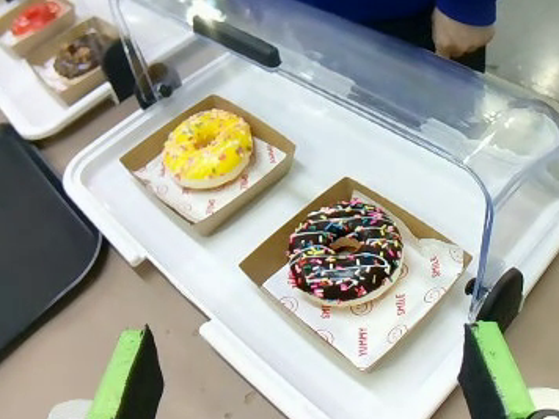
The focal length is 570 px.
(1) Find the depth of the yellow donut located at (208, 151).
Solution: 545 mm
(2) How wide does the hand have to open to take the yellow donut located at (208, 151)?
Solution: 89 mm
